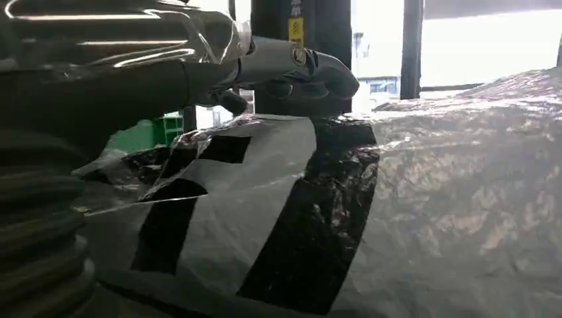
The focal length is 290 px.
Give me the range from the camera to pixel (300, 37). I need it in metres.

0.41 m

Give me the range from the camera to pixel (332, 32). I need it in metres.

0.39 m

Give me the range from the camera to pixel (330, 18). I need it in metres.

0.39 m

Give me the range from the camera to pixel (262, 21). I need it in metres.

0.42 m

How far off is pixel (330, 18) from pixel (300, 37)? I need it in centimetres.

5 cm

